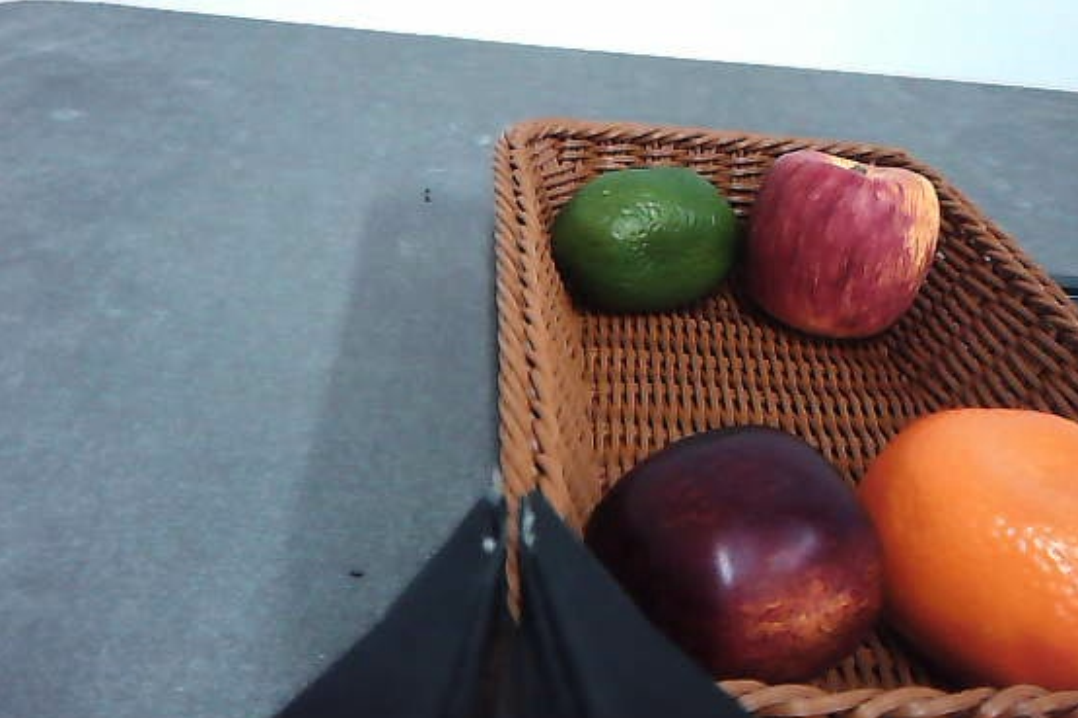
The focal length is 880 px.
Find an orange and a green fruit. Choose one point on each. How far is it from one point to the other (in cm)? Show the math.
Orange: pixel (989, 502), depth ≈ 21.1 cm
Green fruit: pixel (643, 242), depth ≈ 33.7 cm
Offset across the image ≈ 9.6 cm
Depth offset = 33.7 − 21.1 = 12.6 cm
Distance = √(offset across the image² + depth offset²) = √(9.6² + 12.6²) = 15.8 cm
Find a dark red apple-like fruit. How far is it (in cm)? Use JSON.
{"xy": [734, 534], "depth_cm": 19.4}
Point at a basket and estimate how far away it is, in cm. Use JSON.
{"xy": [600, 388], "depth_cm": 32.5}
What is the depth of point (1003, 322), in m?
0.32
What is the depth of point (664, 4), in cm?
69.4
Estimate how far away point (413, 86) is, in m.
0.60
